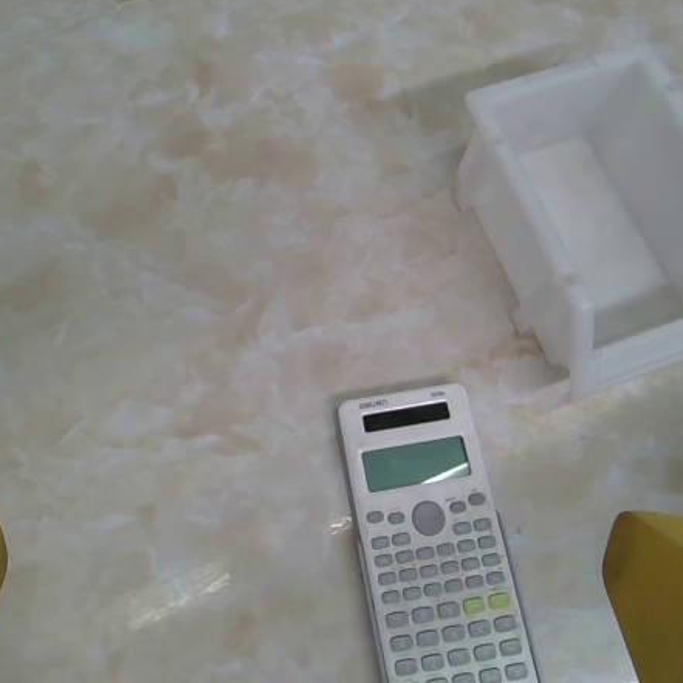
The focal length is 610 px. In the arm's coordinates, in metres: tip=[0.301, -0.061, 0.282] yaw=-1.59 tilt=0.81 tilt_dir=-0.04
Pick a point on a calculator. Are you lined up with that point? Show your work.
Calculator: at (434, 544)
Spot straight below the gripper: (295, 543)
Error right in the picture ≈ 0.077 m
Error up in the picture ≈ -0.001 m
Picture right, in the arm's axes = (cos(yaw), sin(yaw)) = (cos(-1.59), sin(-1.59)) = (-0.019, -1.000)
Picture up, in the arm's axes = (-sin(yaw), cos(yaw)) = (1.000, -0.019)
Move = error right × picture right + error up × picture up = 0.077 × (-0.019, -1.000) + (-0.001) × (1.000, -0.019) = (-0.002, -0.077) m
Target = tip + move = (0.301, -0.061) + (-0.002, -0.077) = (0.299, -0.138) m
Distance to move = √((-0.002)² + (-0.077)²) = 0.077 m
Lined up (within 0.02 m)? 0.077 ≥ 0.02, so no
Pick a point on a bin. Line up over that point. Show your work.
Bin: at (652, 350)
Spot straight below the gripper: (295, 543)
Error right in the picture ≈ 0.202 m
Error up in the picture ≈ 0.103 m
Picture right, in the arm's axes = (cos(yaw), sin(yaw)) = (cos(-1.59), sin(-1.59)) = (-0.019, -1.000)
Picture up, in the arm's axes = (-sin(yaw), cos(yaw)) = (1.000, -0.019)
Move = error right × picture right + error up × picture up = 0.202 × (-0.019, -1.000) + 0.103 × (1.000, -0.019) = (0.099, -0.204) m
Target = tip + move = (0.301, -0.061) + (0.099, -0.204) = (0.400, -0.265) m
Distance to move = √(0.099² + (-0.204)²) = 0.227 m
Lined up before the move (within 0.02 m)? 0.227 ≥ 0.02, so no
